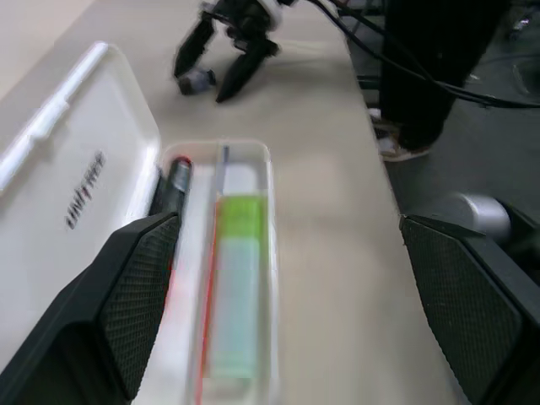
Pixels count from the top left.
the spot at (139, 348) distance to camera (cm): 7.1
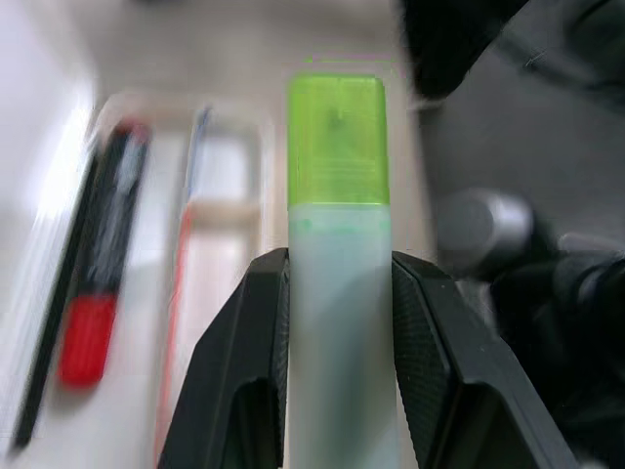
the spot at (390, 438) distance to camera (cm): 8.4
